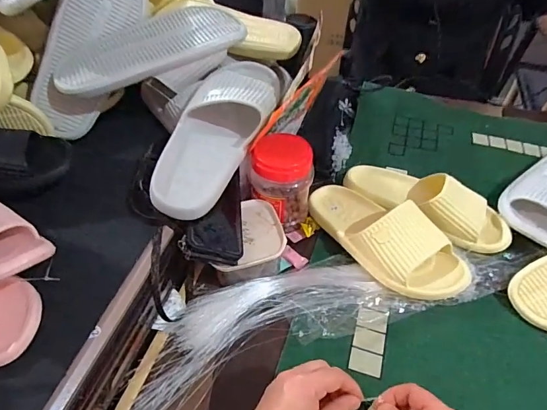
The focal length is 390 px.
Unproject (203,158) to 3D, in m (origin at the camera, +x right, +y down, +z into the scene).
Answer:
(-0.092, -0.059, 0.512)

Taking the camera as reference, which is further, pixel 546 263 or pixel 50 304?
pixel 546 263

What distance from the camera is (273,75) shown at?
61.9 centimetres

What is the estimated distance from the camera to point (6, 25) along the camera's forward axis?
22.47 inches

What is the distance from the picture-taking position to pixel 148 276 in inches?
17.85

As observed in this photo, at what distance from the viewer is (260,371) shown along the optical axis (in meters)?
0.469

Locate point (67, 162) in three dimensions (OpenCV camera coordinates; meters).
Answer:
(-0.281, -0.057, 0.524)

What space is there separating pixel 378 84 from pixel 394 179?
30.1 cm

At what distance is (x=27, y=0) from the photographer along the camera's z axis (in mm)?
503

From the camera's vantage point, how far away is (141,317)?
442 mm

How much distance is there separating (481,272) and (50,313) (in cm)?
55.6

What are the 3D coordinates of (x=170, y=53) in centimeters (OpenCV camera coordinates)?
(-14.7, -21.5, 56.8)

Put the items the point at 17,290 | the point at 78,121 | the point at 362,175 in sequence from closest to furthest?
the point at 17,290, the point at 78,121, the point at 362,175

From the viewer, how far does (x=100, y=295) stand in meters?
0.410

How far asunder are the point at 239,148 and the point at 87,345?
0.305 metres

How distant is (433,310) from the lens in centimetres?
52.5

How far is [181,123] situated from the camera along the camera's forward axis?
0.542m

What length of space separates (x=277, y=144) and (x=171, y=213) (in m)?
0.174

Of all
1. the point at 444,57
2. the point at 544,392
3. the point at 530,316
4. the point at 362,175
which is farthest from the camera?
the point at 444,57

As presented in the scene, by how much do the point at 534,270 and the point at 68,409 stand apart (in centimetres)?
58.7

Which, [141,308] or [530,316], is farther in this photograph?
[530,316]

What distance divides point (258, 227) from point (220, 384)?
212 mm

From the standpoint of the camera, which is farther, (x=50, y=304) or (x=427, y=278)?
(x=427, y=278)
